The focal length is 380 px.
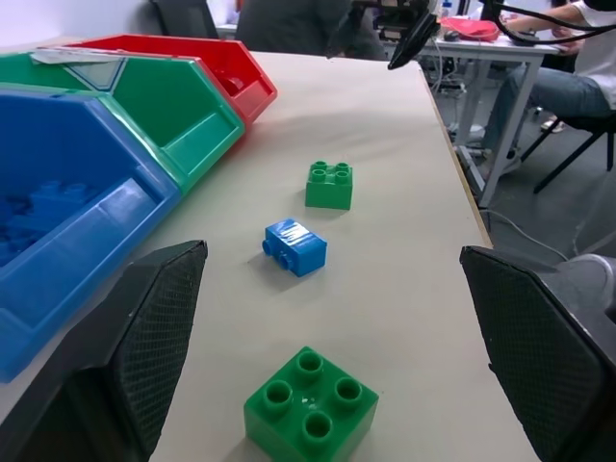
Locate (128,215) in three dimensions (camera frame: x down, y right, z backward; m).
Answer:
(-0.008, -0.085, -0.179)

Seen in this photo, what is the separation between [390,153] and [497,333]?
0.957 ft

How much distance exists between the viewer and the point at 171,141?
0.24 meters

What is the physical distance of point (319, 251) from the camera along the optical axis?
0.674ft

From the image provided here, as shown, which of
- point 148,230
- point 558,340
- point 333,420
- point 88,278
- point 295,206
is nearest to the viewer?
point 558,340

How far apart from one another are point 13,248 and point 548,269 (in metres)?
0.22

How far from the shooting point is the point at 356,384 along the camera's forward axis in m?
0.12

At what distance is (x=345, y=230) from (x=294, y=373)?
132mm

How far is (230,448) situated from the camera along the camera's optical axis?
0.13 metres

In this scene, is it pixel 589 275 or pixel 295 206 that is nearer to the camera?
pixel 295 206

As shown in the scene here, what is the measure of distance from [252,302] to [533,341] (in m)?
0.14

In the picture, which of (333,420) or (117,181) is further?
(117,181)

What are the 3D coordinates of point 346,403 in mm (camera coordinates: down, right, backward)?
(54, 13, -119)

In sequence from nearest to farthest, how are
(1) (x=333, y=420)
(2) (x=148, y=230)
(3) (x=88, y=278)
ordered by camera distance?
(1) (x=333, y=420)
(3) (x=88, y=278)
(2) (x=148, y=230)

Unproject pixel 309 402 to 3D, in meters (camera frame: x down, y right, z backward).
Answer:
(0.055, 0.001, -0.122)

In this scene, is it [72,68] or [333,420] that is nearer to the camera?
[333,420]

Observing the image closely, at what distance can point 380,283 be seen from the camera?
208mm

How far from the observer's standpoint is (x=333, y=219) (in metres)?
0.26

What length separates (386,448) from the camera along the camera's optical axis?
0.14 meters

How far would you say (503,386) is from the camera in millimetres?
80

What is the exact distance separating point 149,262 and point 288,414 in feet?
0.23

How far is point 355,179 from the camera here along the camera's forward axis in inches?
12.22

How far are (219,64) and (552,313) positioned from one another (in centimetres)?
41.9
